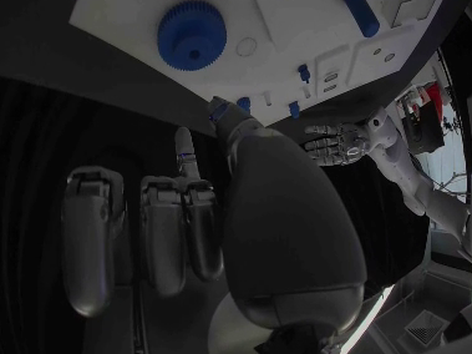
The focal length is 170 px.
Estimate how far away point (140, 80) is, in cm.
16.9
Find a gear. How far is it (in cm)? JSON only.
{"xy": [191, 33], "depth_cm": 11.3}
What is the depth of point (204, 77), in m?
0.194
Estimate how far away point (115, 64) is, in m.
0.136
